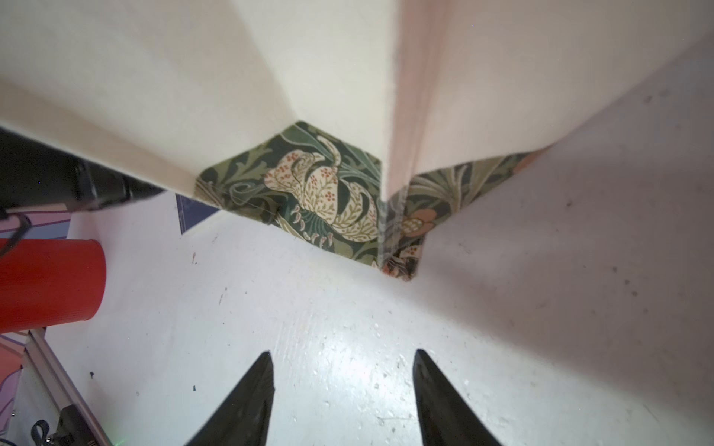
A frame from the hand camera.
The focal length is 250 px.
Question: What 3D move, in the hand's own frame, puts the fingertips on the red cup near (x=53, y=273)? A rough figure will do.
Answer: left 0.34 meters; down 0.09 meters; forward 0.17 meters

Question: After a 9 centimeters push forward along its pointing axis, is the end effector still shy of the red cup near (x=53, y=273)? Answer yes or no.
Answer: yes

